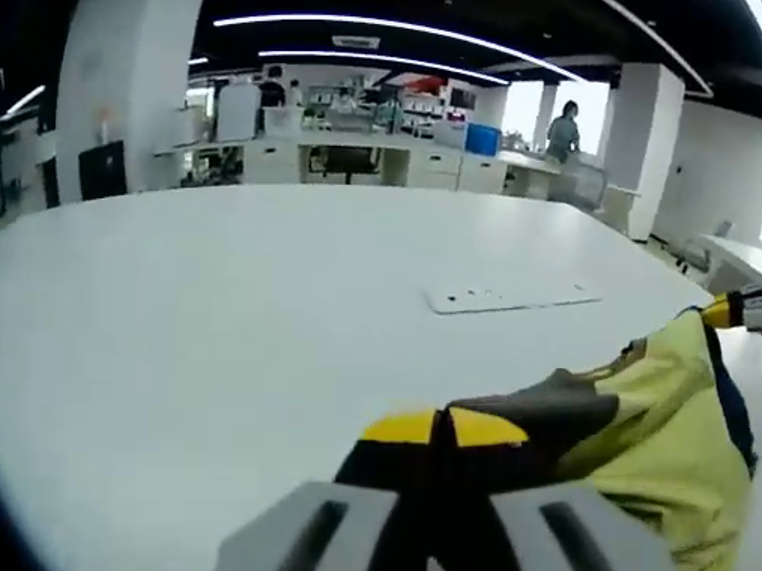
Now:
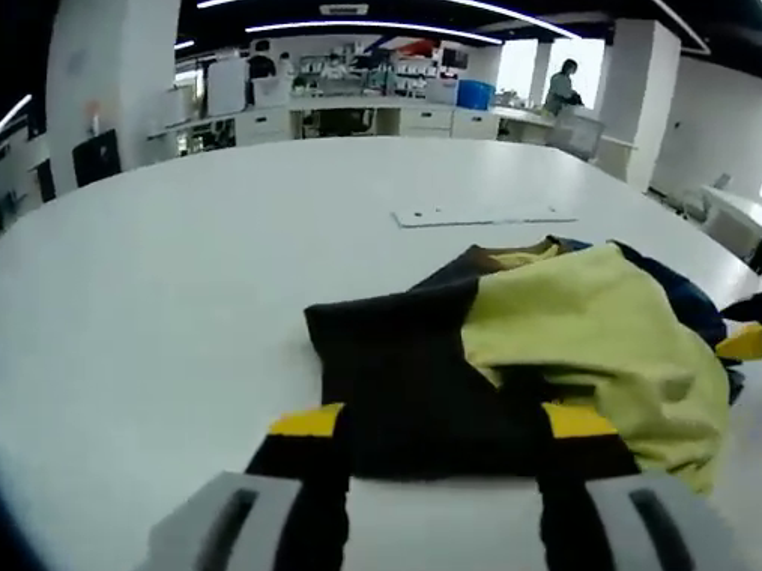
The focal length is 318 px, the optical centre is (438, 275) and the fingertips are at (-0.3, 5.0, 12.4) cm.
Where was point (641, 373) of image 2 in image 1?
[700, 505]
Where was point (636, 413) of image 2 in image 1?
[684, 534]
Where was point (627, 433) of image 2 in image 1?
[676, 551]
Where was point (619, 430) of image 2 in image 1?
[670, 549]
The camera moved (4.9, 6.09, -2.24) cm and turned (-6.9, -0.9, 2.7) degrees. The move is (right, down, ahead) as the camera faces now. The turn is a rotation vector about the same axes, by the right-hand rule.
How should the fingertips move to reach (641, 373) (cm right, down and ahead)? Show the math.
Same point in image 1: (700, 505)
Lens distortion: too large to triangulate
Estimated depth ≈ 15.0 cm
Right of the camera ≈ 11.7 cm
Down from the camera ≈ 5.6 cm
From the fingertips = (right, down, depth) − fingertips = (11.7, 5.6, 15.0) − (-0.3, 5.0, 12.4) = (12.0, 0.6, 2.6) cm
Between the fingers? no
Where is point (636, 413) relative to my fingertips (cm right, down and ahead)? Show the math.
Same point in image 1: (684, 534)
Lens distortion: too large to triangulate
Estimated depth ≈ 14.1 cm
Right of the camera ≈ 11.2 cm
Down from the camera ≈ 7.8 cm
From the fingertips = (right, down, depth) − fingertips = (11.2, 7.8, 14.1) − (-0.3, 5.0, 12.4) = (11.5, 2.8, 1.7) cm
Between the fingers? no
